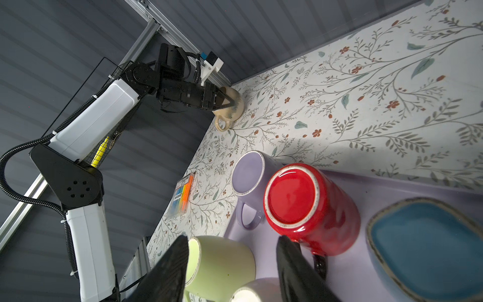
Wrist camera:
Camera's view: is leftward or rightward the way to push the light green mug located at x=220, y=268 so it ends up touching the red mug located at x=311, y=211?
rightward

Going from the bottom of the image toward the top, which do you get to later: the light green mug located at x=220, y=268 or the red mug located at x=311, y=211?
the red mug

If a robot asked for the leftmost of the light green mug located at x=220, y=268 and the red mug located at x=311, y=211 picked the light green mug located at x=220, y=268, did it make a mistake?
no

